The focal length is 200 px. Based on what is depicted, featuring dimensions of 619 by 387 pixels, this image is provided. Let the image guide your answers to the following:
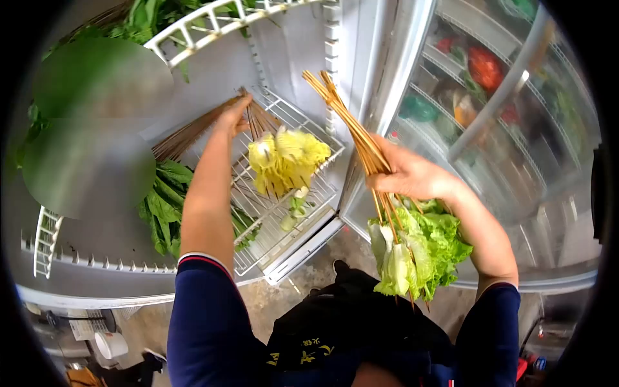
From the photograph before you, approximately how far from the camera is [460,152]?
101.0 centimetres

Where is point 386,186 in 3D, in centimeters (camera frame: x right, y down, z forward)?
(9.7, -1.0, 22.4)

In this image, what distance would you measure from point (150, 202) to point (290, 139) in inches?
11.69

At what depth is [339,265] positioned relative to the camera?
132.4 centimetres

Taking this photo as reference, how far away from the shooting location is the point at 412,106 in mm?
1126

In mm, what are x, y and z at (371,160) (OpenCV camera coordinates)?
(90, -45, 255)

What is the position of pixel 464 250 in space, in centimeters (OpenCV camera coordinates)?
(22.8, 7.9, 20.5)

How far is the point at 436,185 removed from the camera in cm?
19.6

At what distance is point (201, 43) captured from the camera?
90 mm

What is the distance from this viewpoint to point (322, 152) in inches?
14.85

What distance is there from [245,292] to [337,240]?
795 mm

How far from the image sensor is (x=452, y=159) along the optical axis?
1097mm

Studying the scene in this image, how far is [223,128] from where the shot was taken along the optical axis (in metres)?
0.336

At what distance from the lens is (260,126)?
0.469 metres
